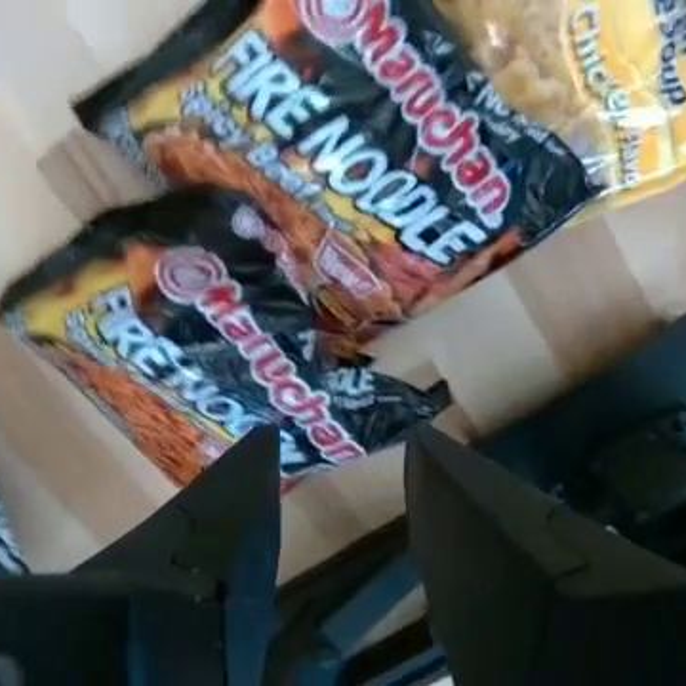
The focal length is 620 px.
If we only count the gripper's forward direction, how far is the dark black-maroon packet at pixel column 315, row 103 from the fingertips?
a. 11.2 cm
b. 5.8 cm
a
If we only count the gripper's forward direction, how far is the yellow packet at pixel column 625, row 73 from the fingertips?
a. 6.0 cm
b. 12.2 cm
b
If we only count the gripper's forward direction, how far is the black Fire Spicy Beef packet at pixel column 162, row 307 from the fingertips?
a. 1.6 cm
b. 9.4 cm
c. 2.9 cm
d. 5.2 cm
b
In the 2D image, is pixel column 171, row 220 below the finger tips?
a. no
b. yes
a
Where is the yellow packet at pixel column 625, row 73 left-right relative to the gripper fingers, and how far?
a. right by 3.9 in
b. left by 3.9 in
a
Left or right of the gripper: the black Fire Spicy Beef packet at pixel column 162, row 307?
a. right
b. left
b
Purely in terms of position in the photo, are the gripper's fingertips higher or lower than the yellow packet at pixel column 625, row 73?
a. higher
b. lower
b
